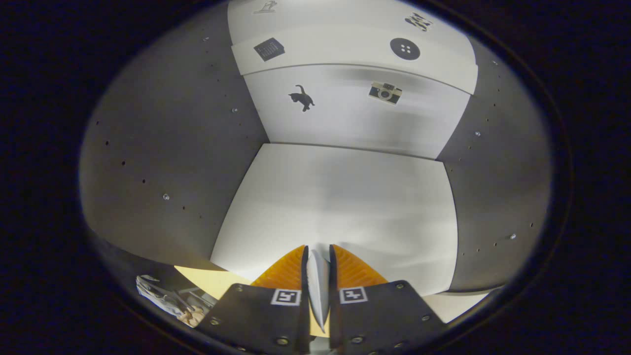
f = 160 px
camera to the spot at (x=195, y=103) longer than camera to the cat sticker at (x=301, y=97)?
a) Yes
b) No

b) No

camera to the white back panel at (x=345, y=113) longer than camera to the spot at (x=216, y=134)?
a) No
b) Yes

b) Yes

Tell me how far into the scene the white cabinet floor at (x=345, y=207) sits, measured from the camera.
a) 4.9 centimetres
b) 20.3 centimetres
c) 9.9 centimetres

b) 20.3 centimetres

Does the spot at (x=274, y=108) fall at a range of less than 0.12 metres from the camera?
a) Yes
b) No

b) No

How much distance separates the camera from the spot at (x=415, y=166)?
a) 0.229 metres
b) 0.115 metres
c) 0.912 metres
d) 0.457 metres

a) 0.229 metres

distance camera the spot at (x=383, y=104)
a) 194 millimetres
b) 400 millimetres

a) 194 millimetres

